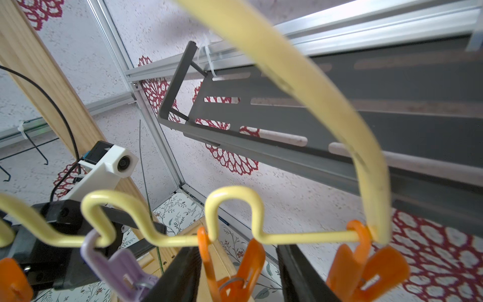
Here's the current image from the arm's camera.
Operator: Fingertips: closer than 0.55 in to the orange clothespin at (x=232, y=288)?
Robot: nope
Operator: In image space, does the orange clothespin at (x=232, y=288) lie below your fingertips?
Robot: yep
